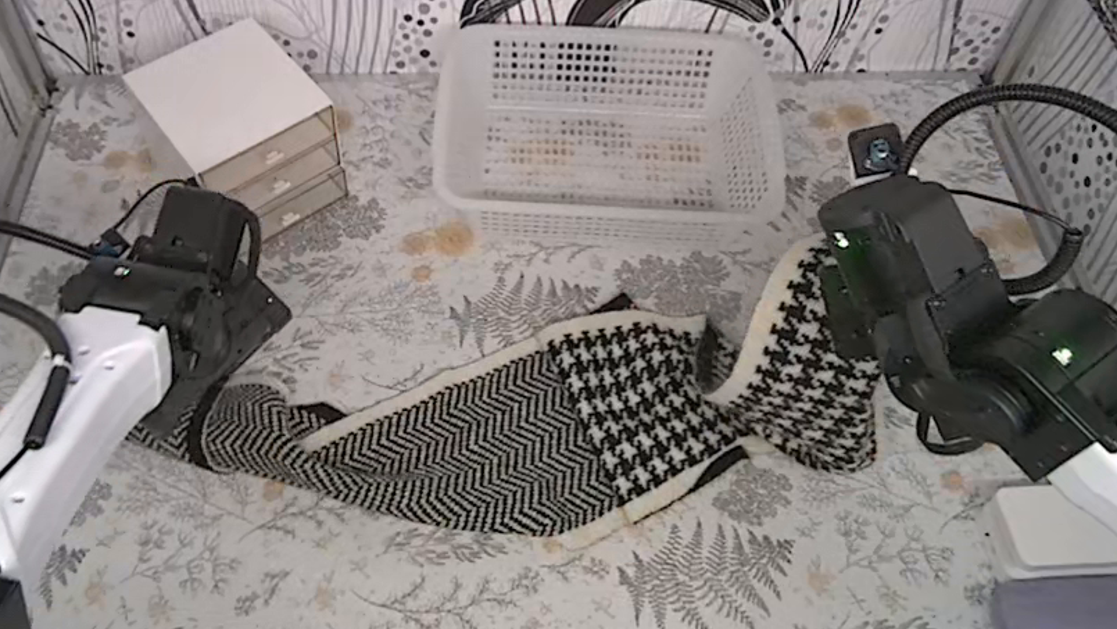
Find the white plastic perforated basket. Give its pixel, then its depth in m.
(550, 135), 1.172 m
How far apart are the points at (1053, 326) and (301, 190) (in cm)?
74.1
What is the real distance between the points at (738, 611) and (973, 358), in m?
0.444
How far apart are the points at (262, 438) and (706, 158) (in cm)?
58.1
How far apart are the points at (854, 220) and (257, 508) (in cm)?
60.3
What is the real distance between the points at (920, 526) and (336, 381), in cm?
54.2
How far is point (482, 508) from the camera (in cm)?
87.3
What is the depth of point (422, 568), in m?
0.868
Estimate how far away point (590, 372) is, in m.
0.955
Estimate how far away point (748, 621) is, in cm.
83.6
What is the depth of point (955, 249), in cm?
52.8
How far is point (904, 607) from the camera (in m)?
0.842
